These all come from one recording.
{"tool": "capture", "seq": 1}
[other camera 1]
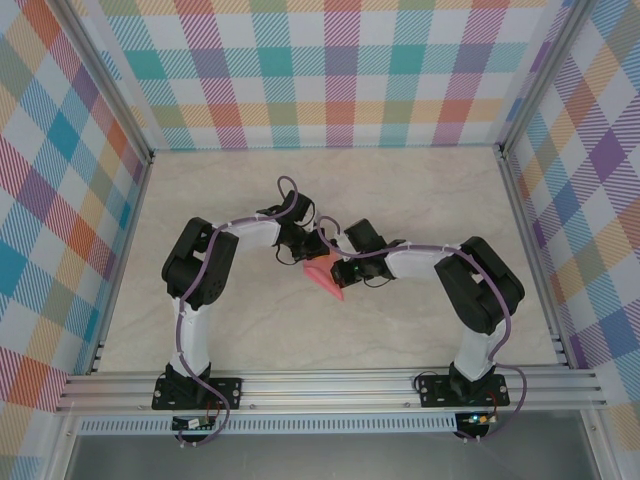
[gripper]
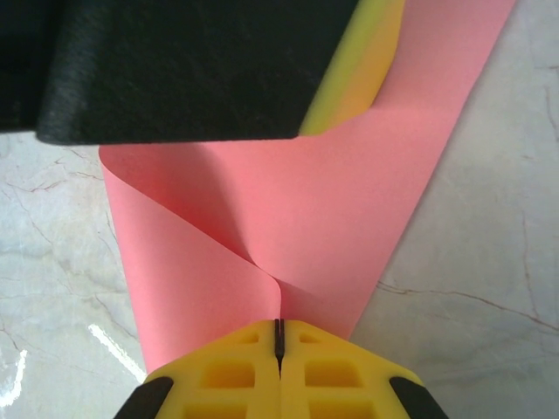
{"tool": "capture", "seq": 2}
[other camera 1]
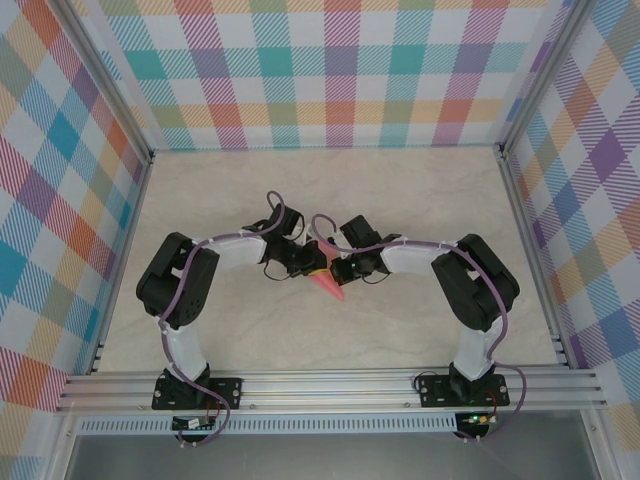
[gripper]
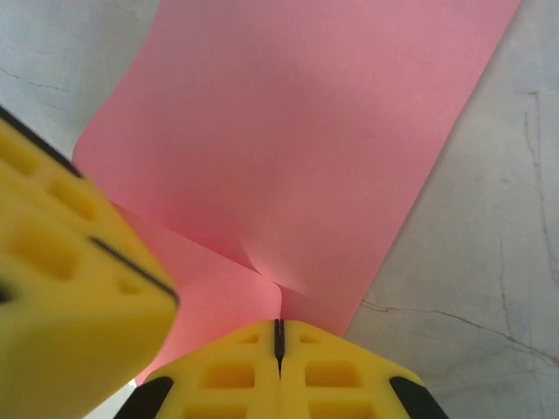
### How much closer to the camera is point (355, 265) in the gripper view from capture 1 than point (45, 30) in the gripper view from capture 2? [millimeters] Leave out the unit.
36

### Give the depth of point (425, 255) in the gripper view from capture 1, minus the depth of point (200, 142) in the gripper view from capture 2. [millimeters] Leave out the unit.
-21

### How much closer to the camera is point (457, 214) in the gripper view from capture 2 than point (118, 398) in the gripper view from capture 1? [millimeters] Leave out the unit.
43

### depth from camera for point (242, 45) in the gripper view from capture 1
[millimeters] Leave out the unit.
45

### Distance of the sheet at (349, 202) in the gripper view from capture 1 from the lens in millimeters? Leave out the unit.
89

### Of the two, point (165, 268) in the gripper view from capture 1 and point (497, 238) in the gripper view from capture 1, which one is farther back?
point (165, 268) in the gripper view from capture 1

